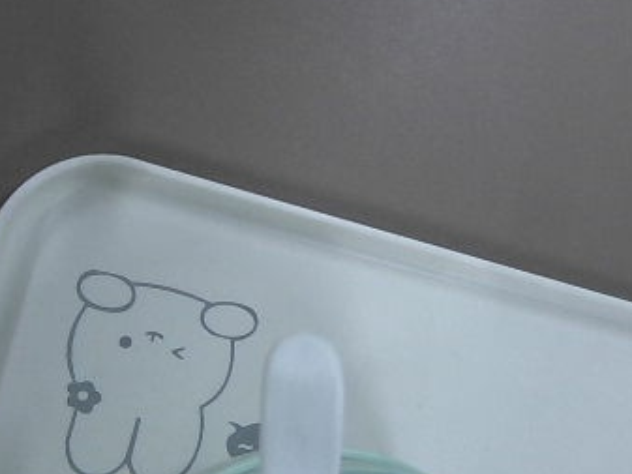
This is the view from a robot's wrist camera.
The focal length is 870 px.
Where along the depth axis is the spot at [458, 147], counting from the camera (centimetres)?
Close to 32.0 cm.
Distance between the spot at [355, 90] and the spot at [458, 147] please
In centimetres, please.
Roughly 4.5 cm.
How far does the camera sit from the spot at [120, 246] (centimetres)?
About 27.6 cm.
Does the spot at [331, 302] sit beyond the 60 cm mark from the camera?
no
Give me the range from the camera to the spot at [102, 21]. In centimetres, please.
The depth is 27.8 cm.
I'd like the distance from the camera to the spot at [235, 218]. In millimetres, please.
287 mm from the camera.
